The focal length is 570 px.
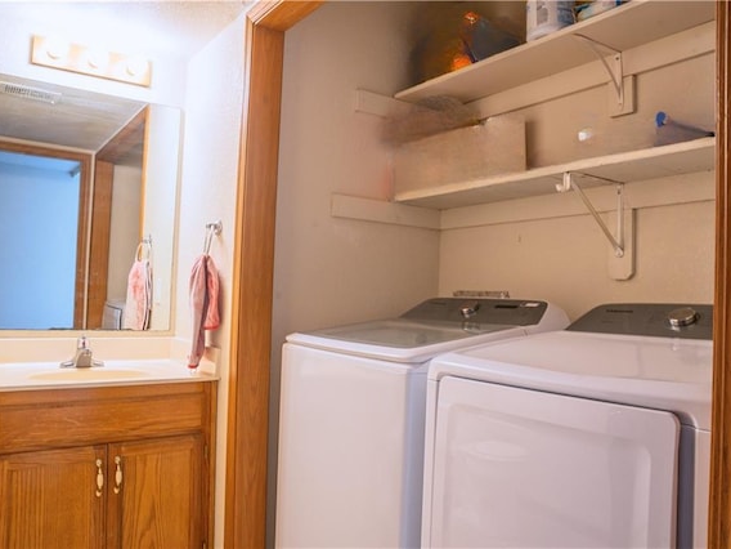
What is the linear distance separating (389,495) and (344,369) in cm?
35

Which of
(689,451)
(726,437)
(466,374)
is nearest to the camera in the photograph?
(726,437)

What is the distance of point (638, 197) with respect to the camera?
1.75 metres

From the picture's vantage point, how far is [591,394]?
1.00 m

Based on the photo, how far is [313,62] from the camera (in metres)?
2.14

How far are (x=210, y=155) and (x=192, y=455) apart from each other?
1158mm

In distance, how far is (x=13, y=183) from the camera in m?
2.21

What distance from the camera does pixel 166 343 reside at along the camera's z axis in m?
2.50

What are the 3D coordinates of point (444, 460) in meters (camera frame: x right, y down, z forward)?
(0.17, 0.41, 1.24)

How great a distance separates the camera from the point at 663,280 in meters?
1.70

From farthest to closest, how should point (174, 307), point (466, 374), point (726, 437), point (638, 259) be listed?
point (174, 307)
point (638, 259)
point (466, 374)
point (726, 437)

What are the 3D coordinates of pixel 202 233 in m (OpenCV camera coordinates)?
(-0.66, -0.16, 2.30)

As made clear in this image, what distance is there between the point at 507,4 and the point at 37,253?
2.12 m

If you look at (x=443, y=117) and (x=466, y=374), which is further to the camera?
(x=443, y=117)

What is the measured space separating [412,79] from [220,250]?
43.7 inches

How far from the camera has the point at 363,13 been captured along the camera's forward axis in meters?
2.28

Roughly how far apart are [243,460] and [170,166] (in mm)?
1373

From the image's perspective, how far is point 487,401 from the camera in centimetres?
116

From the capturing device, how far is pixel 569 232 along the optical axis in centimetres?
197

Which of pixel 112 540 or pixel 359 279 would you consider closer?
pixel 112 540

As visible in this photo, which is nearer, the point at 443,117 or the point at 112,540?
the point at 112,540

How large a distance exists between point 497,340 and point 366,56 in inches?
52.4

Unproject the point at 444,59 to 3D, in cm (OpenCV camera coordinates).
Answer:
(31, -85, 225)
